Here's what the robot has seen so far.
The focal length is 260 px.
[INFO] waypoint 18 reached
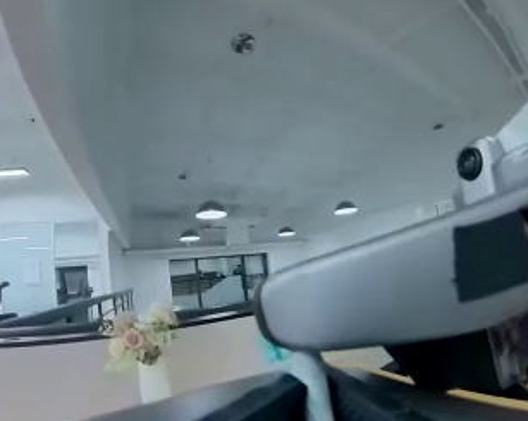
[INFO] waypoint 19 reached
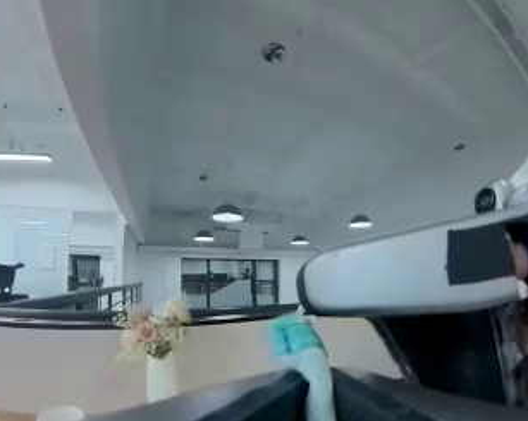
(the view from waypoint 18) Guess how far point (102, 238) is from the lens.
roughly 4.34 metres
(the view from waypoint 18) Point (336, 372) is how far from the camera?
roughly 0.09 metres
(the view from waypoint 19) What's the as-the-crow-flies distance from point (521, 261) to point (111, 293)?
roughly 3.31 metres
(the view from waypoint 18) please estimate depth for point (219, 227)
roughly 6.53 metres
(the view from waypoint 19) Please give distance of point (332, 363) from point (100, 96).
roughly 1.89 metres
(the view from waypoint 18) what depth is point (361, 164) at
roughly 5.31 metres
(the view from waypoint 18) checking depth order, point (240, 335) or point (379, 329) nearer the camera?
point (379, 329)
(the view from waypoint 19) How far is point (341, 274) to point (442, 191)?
roughly 5.67 metres
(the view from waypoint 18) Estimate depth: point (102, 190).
roughly 2.71 metres
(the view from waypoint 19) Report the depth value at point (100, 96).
roughly 1.47 metres
